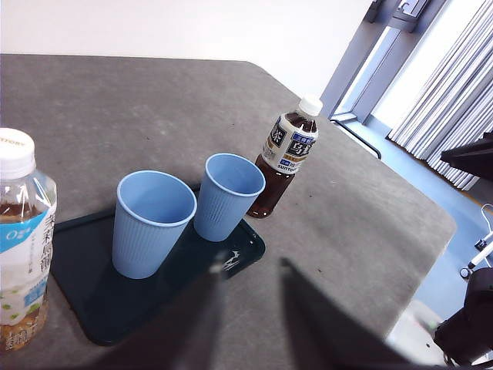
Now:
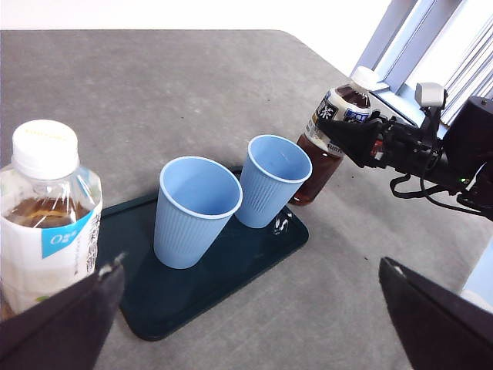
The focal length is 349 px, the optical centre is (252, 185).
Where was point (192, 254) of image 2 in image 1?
[149, 263]
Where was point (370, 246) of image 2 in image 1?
[325, 259]
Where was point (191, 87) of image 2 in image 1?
[158, 111]
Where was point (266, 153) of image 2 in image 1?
[223, 169]
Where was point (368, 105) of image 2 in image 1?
[314, 130]
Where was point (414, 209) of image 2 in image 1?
[367, 226]
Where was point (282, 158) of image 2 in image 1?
[239, 175]
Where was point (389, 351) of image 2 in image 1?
hidden
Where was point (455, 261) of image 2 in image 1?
[404, 274]
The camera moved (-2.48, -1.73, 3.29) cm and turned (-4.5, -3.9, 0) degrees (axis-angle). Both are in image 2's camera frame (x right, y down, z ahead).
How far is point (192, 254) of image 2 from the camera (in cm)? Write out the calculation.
In image 1: (149, 263)
Lens distortion: small
Without the rotation = (149, 263) rotated by (4.5, 3.9, 0) degrees = (176, 234)
Parallax in y = 234 - 254 = -20 px
Pixels from centre = 234 - 185 = 49 px
Depth = (focal length * move down - pixels from centre * move ahead) / parallax = (349 * (-1.73) - 49 * 3.29) / (-20) = (-603.77 - 161.21) / (-20) = -764.98 / (-20) = 38.2 cm
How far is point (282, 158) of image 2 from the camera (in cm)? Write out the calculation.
In image 1: (239, 175)
Lens distortion: small
Without the rotation = (239, 175) rotated by (4.5, 3.9, 0) degrees = (263, 147)
Parallax in x = 263 - 282 = -19 px
Pixels from centre = 263 - 252 = 11 px
Depth = (focal length * move right - pixels from centre * move ahead) / parallax = (349 * (-2.48) - 11 * 3.29) / (-19) = (-865.52 - 36.19) / (-19) = -901.71 / (-19) = 47.5 cm
